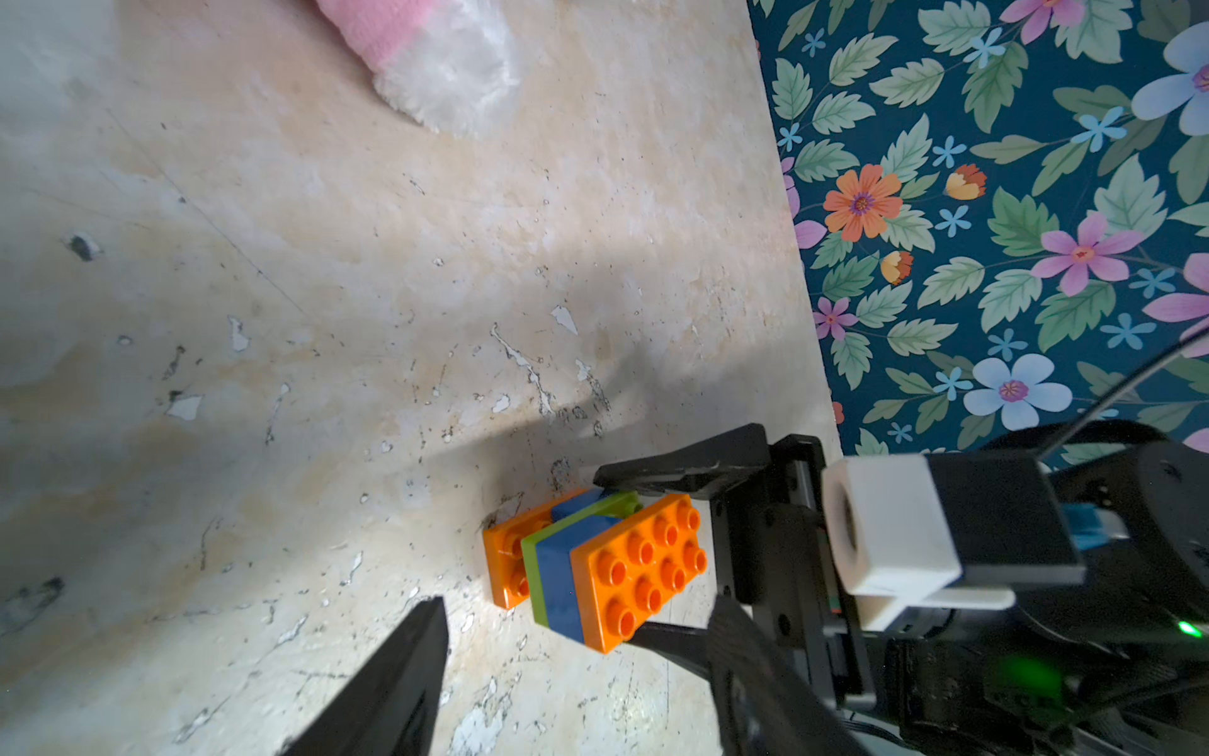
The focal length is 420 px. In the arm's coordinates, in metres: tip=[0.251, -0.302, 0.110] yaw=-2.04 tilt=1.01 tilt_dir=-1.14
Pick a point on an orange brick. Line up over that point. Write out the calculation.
Orange brick: pixel (501, 539)
Spot straight below the gripper: (406, 572)
Gap right in the picture ≈ 0.036 m
Gap up in the picture ≈ 0.009 m
Picture right, in the arm's axes = (cos(yaw), sin(yaw)) = (cos(-2.04), sin(-2.04)) = (-0.452, -0.892)
Picture up, in the arm's axes = (-sin(yaw), cos(yaw)) = (0.892, -0.452)
Move = gap right × picture right + gap up × picture up = 0.036 × (-0.452, -0.892) + 0.009 × (0.892, -0.452) = (-0.008, -0.036) m
Goal = tip + move = (0.251, -0.302) + (-0.008, -0.036) = (0.243, -0.338) m
Length of the move = √((-0.008)² + (-0.036)²) = 0.037 m
Lined up to begin with (within 0.02 m)? 0.037 ≥ 0.02, so no
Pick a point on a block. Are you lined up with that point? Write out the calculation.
Block: pixel (635, 565)
Spot straight below the gripper: (406, 572)
Gap right in the picture ≈ 0.049 m
Gap up in the picture ≈ 0.003 m
Picture right, in the arm's axes = (cos(yaw), sin(yaw)) = (cos(-2.04), sin(-2.04)) = (-0.452, -0.892)
Picture up, in the arm's axes = (-sin(yaw), cos(yaw)) = (0.892, -0.452)
Move = gap right × picture right + gap up × picture up = 0.049 × (-0.452, -0.892) + 0.003 × (0.892, -0.452) = (-0.019, -0.045) m
Goal = tip + move = (0.251, -0.302) + (-0.019, -0.045) = (0.232, -0.347) m
Length of the move = √((-0.019)² + (-0.045)²) = 0.049 m
Lined up (within 0.02 m)? 0.049 ≥ 0.02, so no
